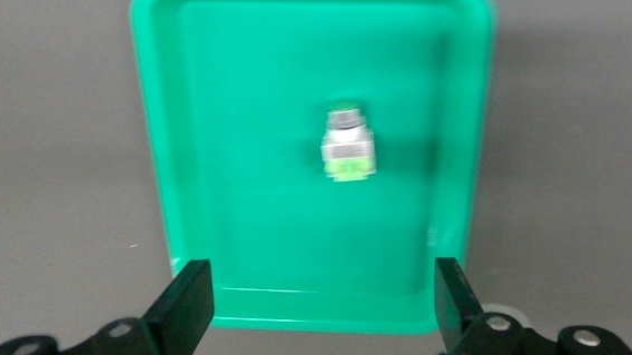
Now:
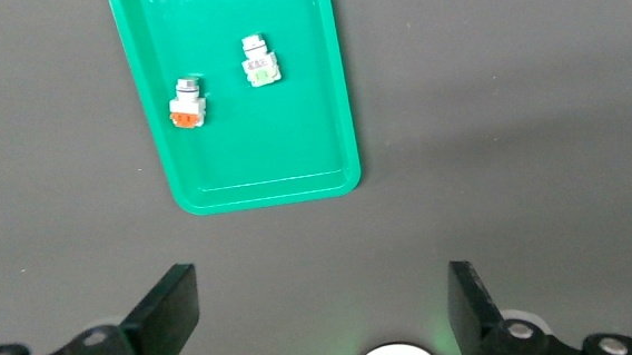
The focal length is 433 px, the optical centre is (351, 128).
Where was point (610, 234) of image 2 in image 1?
out of view
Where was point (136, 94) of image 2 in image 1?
[147, 147]
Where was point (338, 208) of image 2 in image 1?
[402, 339]
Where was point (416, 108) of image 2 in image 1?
[549, 239]
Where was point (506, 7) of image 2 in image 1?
out of view
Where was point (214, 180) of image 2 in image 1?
[238, 279]
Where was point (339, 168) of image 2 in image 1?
[419, 294]
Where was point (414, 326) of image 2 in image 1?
out of view
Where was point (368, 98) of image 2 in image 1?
[486, 214]
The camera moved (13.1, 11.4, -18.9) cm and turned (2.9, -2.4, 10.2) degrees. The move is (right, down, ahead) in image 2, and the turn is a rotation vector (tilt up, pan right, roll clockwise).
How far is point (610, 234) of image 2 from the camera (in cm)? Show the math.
Match in image 1: out of view, so can't triangulate
Depth by eye ≈ 63.2 cm
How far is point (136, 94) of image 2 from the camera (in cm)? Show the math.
Match in image 1: (147, 147)
Lens distortion: small
Corrected for the turn = (147, 147) rotated by (-2.9, 2.4, -10.2) degrees = (176, 202)
Shift in y = 202 − 94 = 108 px
Pixels from centre = 202 − 128 = 74 px
Depth = (focal length × move down − pixels from centre × move ahead) ÷ shift = (433 × 11.4 − 74 × (-18.9)) ÷ 108 = (4936.2 − (-1398.6)) ÷ 108 = 6334.8 ÷ 108 = 58.7 cm
